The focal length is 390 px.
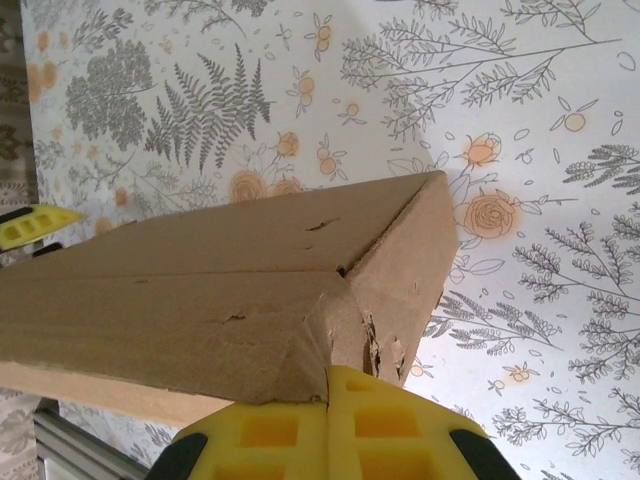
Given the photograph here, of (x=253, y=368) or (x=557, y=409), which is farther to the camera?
(x=557, y=409)

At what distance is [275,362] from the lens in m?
0.075

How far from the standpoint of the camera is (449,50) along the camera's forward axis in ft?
0.762

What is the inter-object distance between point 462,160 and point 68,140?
0.444 meters

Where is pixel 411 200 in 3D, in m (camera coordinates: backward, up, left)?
(-0.172, 0.017, -0.039)

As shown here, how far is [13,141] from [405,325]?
63.0 cm

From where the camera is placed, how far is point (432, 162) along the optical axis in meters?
0.245

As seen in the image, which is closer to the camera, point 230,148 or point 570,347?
point 570,347

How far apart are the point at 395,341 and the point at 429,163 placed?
0.477 feet

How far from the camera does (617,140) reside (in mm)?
197

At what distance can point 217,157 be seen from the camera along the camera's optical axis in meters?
0.336

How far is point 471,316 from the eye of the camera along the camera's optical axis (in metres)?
0.245

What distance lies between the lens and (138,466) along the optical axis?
1.524 feet

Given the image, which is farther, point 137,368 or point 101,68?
point 101,68

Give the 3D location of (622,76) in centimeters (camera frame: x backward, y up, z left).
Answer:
(-19.3, 8.2, -15.0)

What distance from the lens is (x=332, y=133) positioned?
10.95 inches

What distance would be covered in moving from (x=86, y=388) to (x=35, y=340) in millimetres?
27

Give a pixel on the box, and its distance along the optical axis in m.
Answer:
(250,290), 0.107 m
